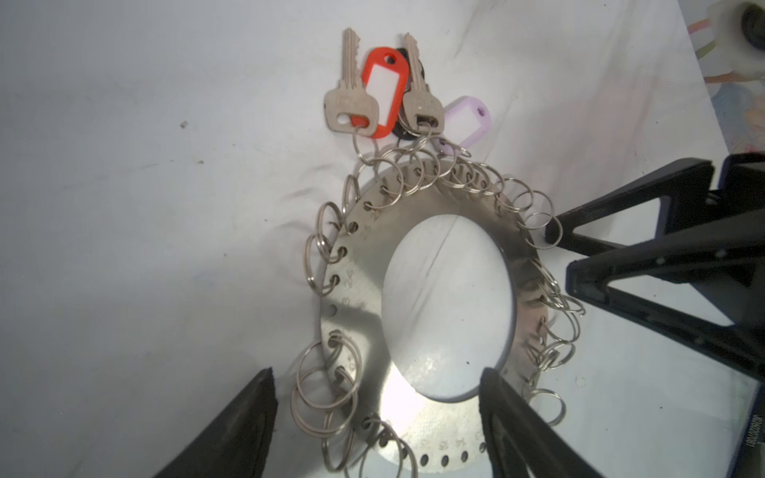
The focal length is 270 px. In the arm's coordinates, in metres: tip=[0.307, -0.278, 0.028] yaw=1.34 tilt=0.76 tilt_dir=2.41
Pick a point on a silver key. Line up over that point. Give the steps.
Silver key: pixel (349, 100)
Where the gripper would land: (354, 370)
Gap right in the picture ≈ -0.005 m
Gap up in the picture ≈ 0.115 m
Picture right, in the arm's axes = (cos(yaw), sin(yaw)) = (cos(1.34), sin(1.34)) = (0.229, 0.973)
Picture up, in the arm's axes = (-sin(yaw), cos(yaw)) = (-0.973, 0.229)
Move = gap right * picture right + gap up * picture up = -0.005 * (0.229, 0.973) + 0.115 * (-0.973, 0.229) = (-0.113, 0.021) m
Goal = tip + move = (0.307, -0.278) + (-0.113, 0.021) = (0.194, -0.257) m
Distance to move = sqrt((-0.113)^2 + 0.021^2) = 0.115 m
Lined up before the move (within 0.02 m)? 0.115 >= 0.02, so no
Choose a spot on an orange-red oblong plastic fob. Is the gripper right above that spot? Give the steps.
Orange-red oblong plastic fob: pixel (386, 68)
Where the gripper would land: (354, 370)
Gap right in the picture ≈ 0.014 m
Gap up in the picture ≈ 0.135 m
Picture right, in the arm's axes = (cos(yaw), sin(yaw)) = (cos(1.34), sin(1.34)) = (0.229, 0.973)
Picture up, in the arm's axes = (-sin(yaw), cos(yaw)) = (-0.973, 0.229)
Move = gap right * picture right + gap up * picture up = 0.014 * (0.229, 0.973) + 0.135 * (-0.973, 0.229) = (-0.128, 0.045) m
Goal = tip + move = (0.307, -0.278) + (-0.128, 0.045) = (0.179, -0.233) m
Distance to move = sqrt((-0.128)^2 + 0.045^2) = 0.136 m
Lined up (within 0.02 m)? 0.136 >= 0.02, so no
